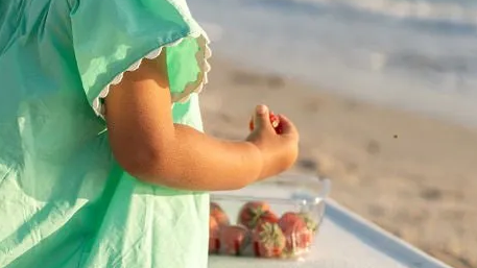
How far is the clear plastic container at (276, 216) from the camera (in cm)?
244.9
